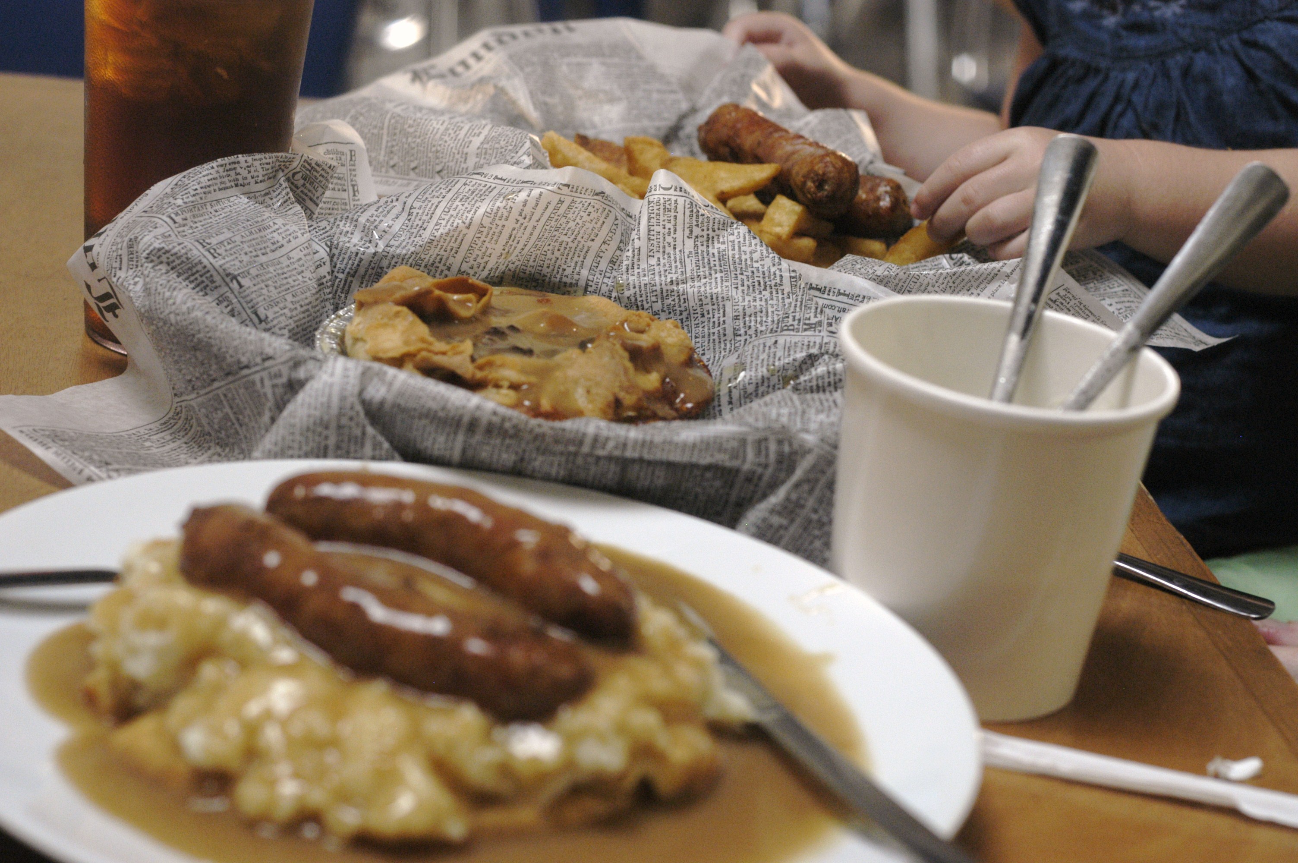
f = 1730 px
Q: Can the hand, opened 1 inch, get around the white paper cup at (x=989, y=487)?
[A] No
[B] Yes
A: [A] No
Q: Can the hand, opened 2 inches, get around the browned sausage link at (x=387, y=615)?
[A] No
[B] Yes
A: [B] Yes
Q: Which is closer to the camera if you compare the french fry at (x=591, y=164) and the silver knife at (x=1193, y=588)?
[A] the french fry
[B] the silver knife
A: [B] the silver knife
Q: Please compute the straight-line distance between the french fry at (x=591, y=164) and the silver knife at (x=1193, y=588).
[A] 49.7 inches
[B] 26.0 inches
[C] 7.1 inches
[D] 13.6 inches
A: [D] 13.6 inches
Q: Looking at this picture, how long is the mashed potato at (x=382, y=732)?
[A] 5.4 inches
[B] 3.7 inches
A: [A] 5.4 inches
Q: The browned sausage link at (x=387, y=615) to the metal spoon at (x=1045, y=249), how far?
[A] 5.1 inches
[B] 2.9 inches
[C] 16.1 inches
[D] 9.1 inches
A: [D] 9.1 inches
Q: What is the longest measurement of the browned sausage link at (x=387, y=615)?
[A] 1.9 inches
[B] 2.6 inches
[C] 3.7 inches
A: [C] 3.7 inches
